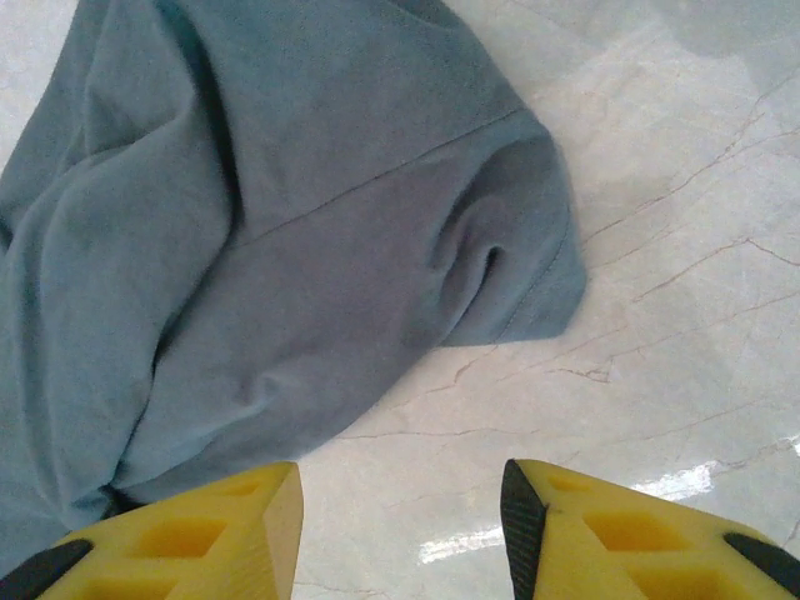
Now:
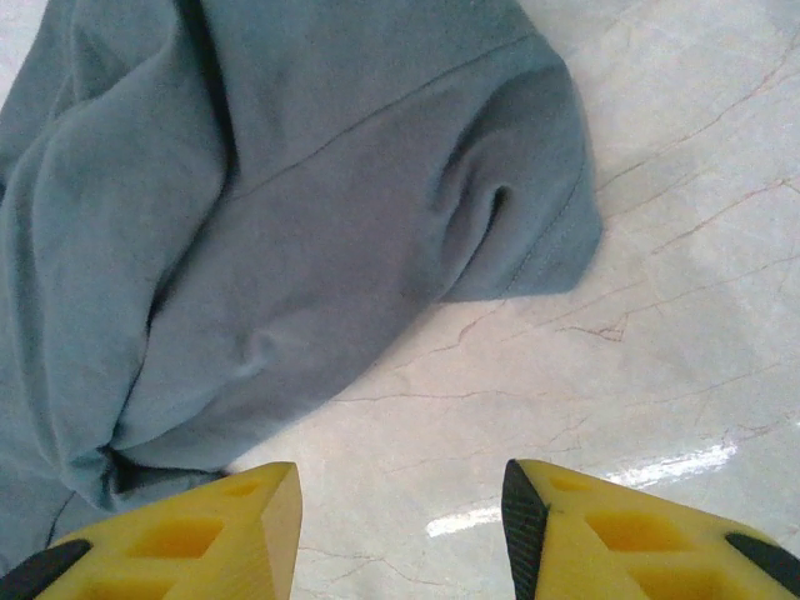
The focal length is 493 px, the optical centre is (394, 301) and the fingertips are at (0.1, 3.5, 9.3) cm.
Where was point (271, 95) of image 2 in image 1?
[278, 157]
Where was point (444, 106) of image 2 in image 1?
[441, 173]
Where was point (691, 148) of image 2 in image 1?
[665, 207]
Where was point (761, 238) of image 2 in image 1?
[730, 289]
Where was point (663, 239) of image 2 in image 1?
[642, 289]
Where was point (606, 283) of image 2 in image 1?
[592, 328]
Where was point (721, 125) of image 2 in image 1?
[690, 188]
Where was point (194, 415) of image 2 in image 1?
[196, 454]
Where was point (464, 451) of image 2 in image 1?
[460, 486]
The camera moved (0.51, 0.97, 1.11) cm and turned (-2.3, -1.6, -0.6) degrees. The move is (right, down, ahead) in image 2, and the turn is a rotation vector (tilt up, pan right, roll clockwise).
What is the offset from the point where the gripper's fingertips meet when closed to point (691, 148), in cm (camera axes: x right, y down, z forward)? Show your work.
In image 1: (665, 207)
Lens distortion: small
Corrected for the turn = (665, 207) rotated by (2.3, 1.6, 0.6) degrees = (687, 188)
Parallax in y = 188 - 148 = 40 px
Pixels from centre = 188 - 301 = -113 px
Depth = (focal length * move down - pixels from centre * move ahead) / parallax = (493 * 0.97 - (-113) * 1.11) / 40 = (478.21 - (-125.43)) / 40 = 603.64 / 40 = 15.1 cm
Right of the camera ~ 9.2 cm
Down from the camera ~ -4.8 cm
From the fingertips = (right, down, depth) - fingertips = (9.2, -4.8, 15.1) - (0.1, 3.5, 9.3) = (9.1, -8.3, 5.8) cm
Is that point where the fingertips would close? no
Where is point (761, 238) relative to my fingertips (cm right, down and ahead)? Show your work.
In image 1: (730, 289)
Lens distortion: small
Corrected for the turn = (730, 289) rotated by (2.3, 1.6, 0.6) degrees = (751, 272)
Parallax in y = 272 - 238 = 34 px
Pixels from centre = 272 - 301 = -29 px
Depth = (focal length * move down - pixels from centre * move ahead) / parallax = (493 * 0.97 - (-29) * 1.11) / 34 = (478.21 - (-32.19)) / 34 = 510.4 / 34 = 15.0 cm
Right of the camera ~ 11.3 cm
Down from the camera ~ -2.0 cm
From the fingertips = (right, down, depth) - fingertips = (11.3, -2.0, 15.0) - (0.1, 3.5, 9.3) = (11.2, -5.5, 5.7) cm
Is that point where the fingertips would close? no
